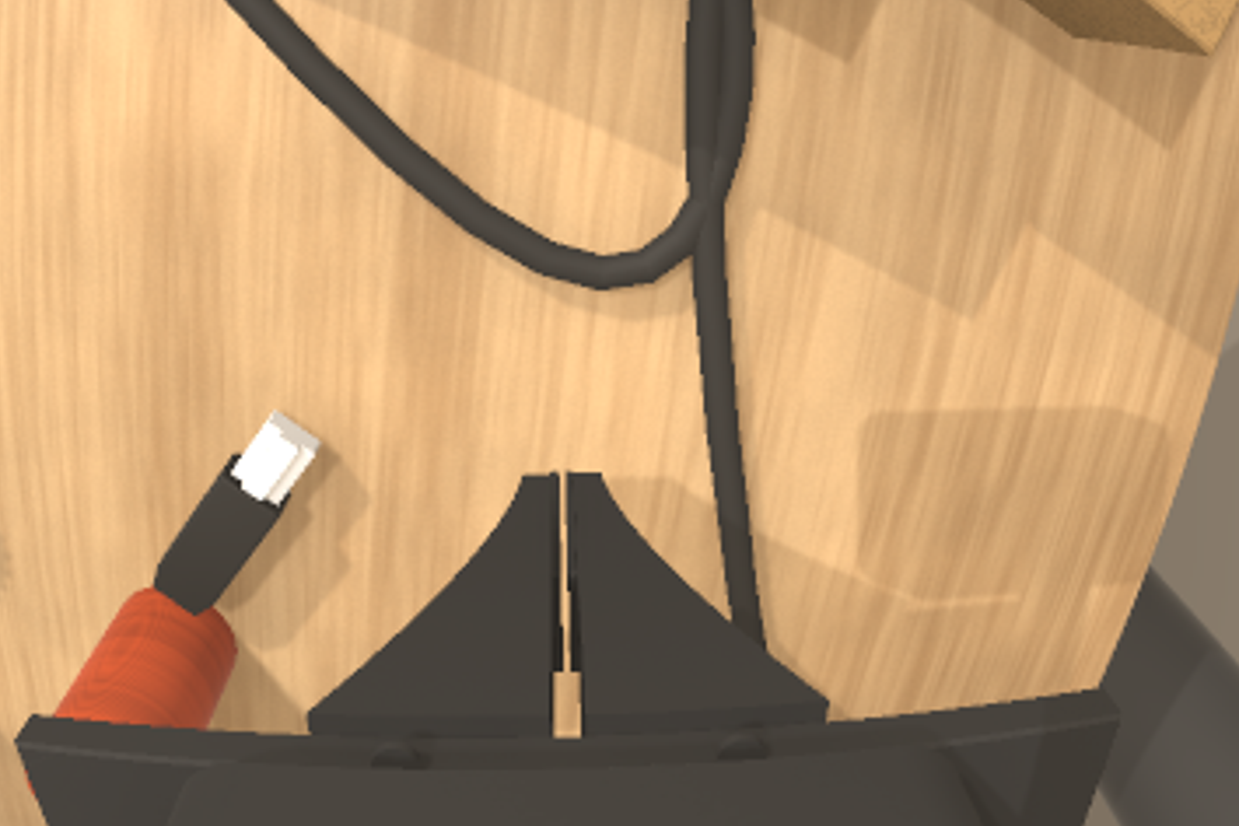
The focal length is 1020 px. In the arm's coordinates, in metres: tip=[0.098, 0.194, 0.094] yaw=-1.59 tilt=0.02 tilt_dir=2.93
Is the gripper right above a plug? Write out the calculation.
Plug: at (236, 516)
Where the gripper would land: (561, 425)
Offset right in the image ≈ -0.067 m
Offset up in the image ≈ -0.014 m
Image right, in the arm's axes = (cos(yaw), sin(yaw)) = (cos(-1.59), sin(-1.59)) = (-0.019, -1.000)
Image up, in the arm's axes = (-sin(yaw), cos(yaw)) = (1.000, -0.019)
Move = offset right × image right + offset up × image up = -0.067 × (-0.019, -1.000) + (-0.014) × (1.000, -0.019) = (-0.013, 0.067) m
New position = tip + move = (0.098, 0.194) + (-0.013, 0.067) = (0.085, 0.261) m
Distance to move = √((-0.013)² + 0.067²) = 0.068 m
Lined up (within 0.02 m)? 0.068 ≥ 0.02, so no
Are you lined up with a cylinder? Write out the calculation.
Cylinder: at (155, 666)
Where the gripper would land: (561, 425)
Offset right in the image ≈ -0.085 m
Offset up in the image ≈ -0.043 m
Image right, in the arm's axes = (cos(yaw), sin(yaw)) = (cos(-1.59), sin(-1.59)) = (-0.019, -1.000)
Image up, in the arm's axes = (-sin(yaw), cos(yaw)) = (1.000, -0.019)
Move = offset right × image right + offset up × image up = -0.085 × (-0.019, -1.000) + (-0.043) × (1.000, -0.019) = (-0.041, 0.086) m
New position = tip + move = (0.098, 0.194) + (-0.041, 0.086) = (0.057, 0.280) m
Distance to move = √((-0.041)² + 0.086²) = 0.095 m
Lined up (within 0.02 m)? 0.095 ≥ 0.02, so no
